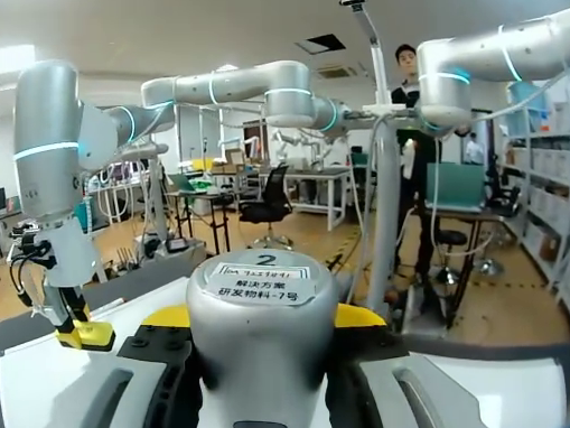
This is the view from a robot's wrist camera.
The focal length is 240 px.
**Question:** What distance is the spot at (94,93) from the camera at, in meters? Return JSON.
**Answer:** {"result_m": 2.669}

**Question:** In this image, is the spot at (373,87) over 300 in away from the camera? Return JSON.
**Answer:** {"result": false}

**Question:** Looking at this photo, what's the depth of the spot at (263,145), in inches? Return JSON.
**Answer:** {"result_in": 193.8}

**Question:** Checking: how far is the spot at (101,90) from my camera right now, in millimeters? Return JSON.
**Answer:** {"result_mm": 2676}

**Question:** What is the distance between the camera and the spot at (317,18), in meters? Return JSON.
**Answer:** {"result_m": 2.001}

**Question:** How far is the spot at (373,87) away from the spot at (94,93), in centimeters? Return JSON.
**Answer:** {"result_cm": 532.4}

